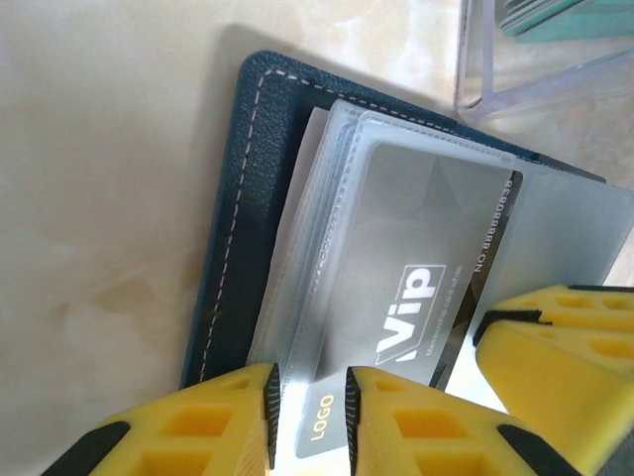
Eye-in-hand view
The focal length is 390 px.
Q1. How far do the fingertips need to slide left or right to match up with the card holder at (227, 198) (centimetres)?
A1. It's 1.6 cm to the left.

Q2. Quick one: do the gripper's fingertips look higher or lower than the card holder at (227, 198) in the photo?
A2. In the photo, the gripper's fingertips appear lower than the card holder at (227, 198).

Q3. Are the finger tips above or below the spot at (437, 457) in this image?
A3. In the image, the finger tips are above the spot at (437, 457).

